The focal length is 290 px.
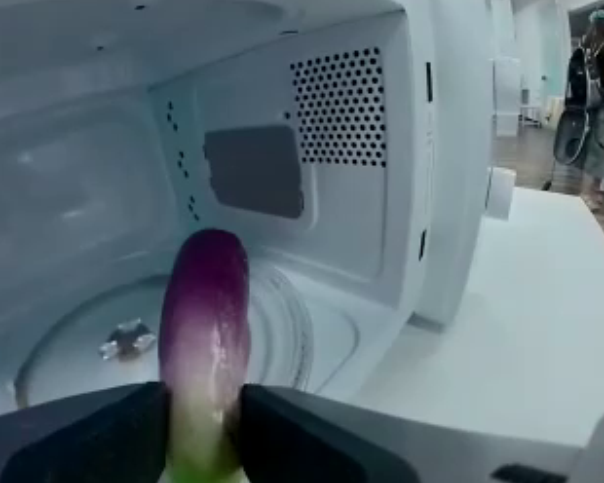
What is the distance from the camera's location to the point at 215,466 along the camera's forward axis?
0.284 ft

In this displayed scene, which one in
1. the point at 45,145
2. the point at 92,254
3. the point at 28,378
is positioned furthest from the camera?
the point at 92,254

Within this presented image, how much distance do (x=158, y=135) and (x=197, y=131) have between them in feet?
0.233

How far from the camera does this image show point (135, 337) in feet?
0.583

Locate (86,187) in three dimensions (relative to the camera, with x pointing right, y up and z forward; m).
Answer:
(-0.214, 0.058, 0.242)

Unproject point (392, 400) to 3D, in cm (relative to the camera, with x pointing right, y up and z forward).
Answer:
(6.7, -10.6, 19.4)

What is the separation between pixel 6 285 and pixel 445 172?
379 mm

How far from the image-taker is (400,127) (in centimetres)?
15.6

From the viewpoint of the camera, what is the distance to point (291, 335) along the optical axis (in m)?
0.183

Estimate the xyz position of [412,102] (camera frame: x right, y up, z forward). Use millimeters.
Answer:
(58, 69, 147)

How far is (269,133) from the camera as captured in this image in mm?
209

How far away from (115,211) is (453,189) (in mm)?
308

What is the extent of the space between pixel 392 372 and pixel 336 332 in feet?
0.208

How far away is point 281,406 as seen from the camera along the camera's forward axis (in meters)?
0.081

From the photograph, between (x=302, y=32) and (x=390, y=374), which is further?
(x=390, y=374)

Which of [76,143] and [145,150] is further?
[145,150]

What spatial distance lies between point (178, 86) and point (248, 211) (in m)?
0.138

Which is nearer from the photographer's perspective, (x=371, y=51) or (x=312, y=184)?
(x=371, y=51)

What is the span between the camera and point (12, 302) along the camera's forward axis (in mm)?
191

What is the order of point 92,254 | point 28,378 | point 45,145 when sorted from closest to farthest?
1. point 28,378
2. point 45,145
3. point 92,254

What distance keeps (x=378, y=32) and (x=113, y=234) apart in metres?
0.299

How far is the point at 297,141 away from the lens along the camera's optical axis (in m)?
0.198

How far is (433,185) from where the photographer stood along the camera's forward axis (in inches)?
7.82
